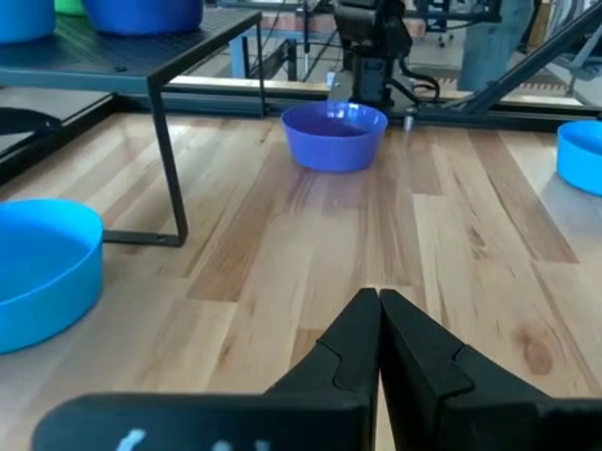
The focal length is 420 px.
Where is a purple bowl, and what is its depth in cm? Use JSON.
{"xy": [338, 151], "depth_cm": 44.0}
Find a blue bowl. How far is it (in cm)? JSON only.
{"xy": [13, 253], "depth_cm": 30.6}
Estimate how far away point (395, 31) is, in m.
0.528
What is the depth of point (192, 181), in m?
0.436
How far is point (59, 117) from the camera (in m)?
0.512
